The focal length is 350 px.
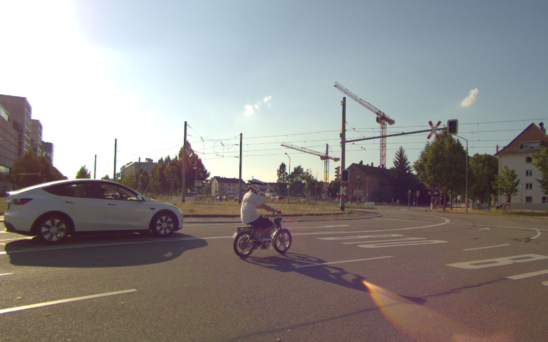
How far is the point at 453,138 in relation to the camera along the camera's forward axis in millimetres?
53291

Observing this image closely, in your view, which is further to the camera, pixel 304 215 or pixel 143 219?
pixel 304 215

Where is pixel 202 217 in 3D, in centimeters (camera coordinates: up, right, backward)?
(-209, -342, -1638)

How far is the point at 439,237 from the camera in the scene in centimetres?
1229

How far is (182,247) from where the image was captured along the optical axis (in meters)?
8.28

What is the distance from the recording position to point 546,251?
32.5 ft

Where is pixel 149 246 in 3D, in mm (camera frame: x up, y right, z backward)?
(-1787, -3089, -8405)

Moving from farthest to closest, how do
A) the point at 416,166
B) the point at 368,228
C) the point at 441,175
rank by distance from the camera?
the point at 416,166 > the point at 441,175 > the point at 368,228

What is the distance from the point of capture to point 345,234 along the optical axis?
12408mm

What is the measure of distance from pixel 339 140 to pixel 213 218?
15.0 meters

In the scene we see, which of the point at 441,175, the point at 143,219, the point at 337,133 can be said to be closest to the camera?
the point at 143,219

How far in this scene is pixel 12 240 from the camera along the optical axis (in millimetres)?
7671

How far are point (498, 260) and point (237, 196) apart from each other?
20.4 feet

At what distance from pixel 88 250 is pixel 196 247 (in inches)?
96.8

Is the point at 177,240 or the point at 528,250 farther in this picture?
the point at 528,250

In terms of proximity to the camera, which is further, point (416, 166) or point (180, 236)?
point (416, 166)

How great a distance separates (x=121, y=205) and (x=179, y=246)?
90.9 inches

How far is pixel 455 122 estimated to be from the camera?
2466cm

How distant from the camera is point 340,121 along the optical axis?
2795 centimetres

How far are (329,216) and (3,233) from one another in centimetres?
1529

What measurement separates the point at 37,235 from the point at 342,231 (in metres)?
9.65

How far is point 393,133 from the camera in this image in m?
26.5

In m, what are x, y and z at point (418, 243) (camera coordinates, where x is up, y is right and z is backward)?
(-2.09, 4.27, -10.65)
